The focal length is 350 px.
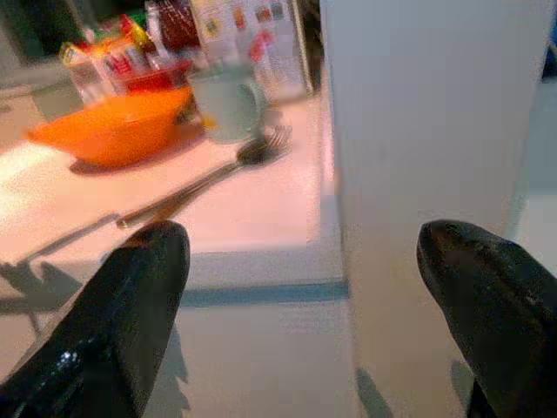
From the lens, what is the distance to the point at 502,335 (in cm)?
6.7

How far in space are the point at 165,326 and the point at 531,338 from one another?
0.073 meters

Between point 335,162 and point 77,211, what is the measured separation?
0.270 m

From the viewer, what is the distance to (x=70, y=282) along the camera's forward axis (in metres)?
0.278

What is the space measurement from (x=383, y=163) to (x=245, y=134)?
254mm

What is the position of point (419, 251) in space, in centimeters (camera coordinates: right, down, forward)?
(4.1, 1.3, 10.2)

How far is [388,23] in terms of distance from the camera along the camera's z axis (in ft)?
0.528

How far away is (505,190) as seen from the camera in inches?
7.78

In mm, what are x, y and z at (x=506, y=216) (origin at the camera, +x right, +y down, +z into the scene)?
(135, 7, 206)

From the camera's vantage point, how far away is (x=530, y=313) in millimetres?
60

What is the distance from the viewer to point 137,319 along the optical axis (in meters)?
0.066

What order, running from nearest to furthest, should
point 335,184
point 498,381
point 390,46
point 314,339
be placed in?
point 498,381 < point 390,46 < point 335,184 < point 314,339

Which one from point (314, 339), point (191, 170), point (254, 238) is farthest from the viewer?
point (191, 170)

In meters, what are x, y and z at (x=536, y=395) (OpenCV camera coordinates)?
(0.045, 0.033, 0.061)

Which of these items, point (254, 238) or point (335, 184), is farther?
point (254, 238)

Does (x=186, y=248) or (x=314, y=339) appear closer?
(x=186, y=248)

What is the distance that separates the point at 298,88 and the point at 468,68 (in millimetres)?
370

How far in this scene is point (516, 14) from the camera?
0.503 ft

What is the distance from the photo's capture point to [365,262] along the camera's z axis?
23.8cm

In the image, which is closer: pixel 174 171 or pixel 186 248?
pixel 186 248

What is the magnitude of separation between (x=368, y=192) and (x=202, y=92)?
0.885 ft

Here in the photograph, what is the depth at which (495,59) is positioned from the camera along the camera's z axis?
0.164m

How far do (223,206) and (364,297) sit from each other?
0.431 feet
